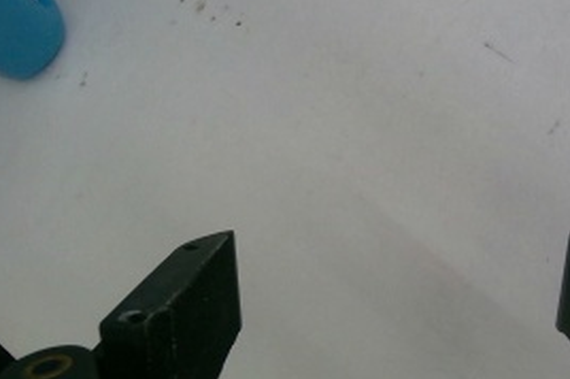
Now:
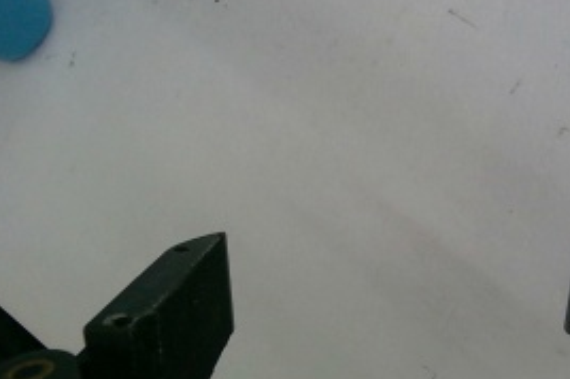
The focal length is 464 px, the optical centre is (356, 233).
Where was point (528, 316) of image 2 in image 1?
[565, 374]
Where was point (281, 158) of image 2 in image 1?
[302, 193]
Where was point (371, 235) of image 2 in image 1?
[396, 279]
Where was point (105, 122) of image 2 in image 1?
[115, 146]
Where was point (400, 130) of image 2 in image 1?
[430, 168]
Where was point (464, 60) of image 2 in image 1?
[500, 97]
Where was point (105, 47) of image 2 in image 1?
[118, 68]
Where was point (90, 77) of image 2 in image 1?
[101, 99]
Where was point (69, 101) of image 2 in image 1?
[77, 123]
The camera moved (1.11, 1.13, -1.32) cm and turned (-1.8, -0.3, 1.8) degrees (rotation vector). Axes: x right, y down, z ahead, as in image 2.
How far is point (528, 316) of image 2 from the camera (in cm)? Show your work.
Same point in image 1: (565, 374)
Lens distortion: small
With the camera's turn undone = (565, 374) rotated by (1.8, 0.3, -1.8) degrees = (570, 352)
Disparity in x = 570 - 528 = 42 px
Pixels from centre = 570 - 356 = 214 px
Depth = (focal length · move right - pixels from centre · move ahead) / disparity = (464 · 1.11 - 214 · (-1.32)) / 42 = (515.04 - (-282.48)) / 42 = 797.52 / 42 = 19.0 cm
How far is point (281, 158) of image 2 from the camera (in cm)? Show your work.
Same point in image 1: (302, 193)
Lens distortion: small
With the camera's turn undone = (302, 193) rotated by (1.8, 0.3, -1.8) degrees = (303, 180)
Disparity in x = 303 - 281 = 22 px
Pixels from centre = 303 - 356 = -53 px
Depth = (focal length · move right - pixels from centre · move ahead) / disparity = (464 · 1.11 - (-53) · (-1.32)) / 22 = (515.04 - 69.96) / 22 = 445.08 / 22 = 20.2 cm
